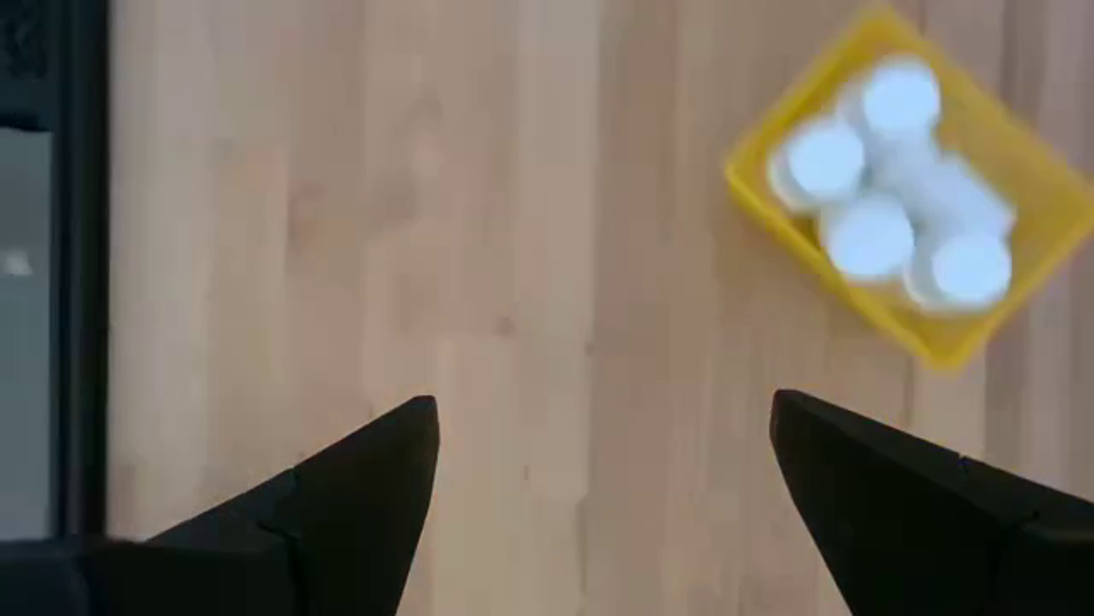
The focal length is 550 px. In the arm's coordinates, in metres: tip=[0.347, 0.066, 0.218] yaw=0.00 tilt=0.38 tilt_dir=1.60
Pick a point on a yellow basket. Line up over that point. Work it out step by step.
Yellow basket: pixel (1050, 194)
Where the gripper would land: (573, 356)
Offset right in the image ≈ 0.246 m
Offset up in the image ≈ 0.086 m
Image right, in the arm's axes = (cos(yaw), sin(yaw)) = (cos(0.00), sin(0.00)) = (1.000, 0.000)
Image up, in the arm's axes = (-sin(yaw), cos(yaw)) = (0.000, 1.000)
Move = offset right × image right + offset up × image up = 0.246 × (1.000, 0.000) + 0.086 × (0.000, 1.000) = (0.246, 0.086) m
Target = tip + move = (0.347, 0.066) + (0.246, 0.086) = (0.593, 0.152) m
Length of the move = √(0.246² + 0.086²) = 0.261 m
Lined up before moving (within 0.02 m)? 0.261 ≥ 0.02, so no
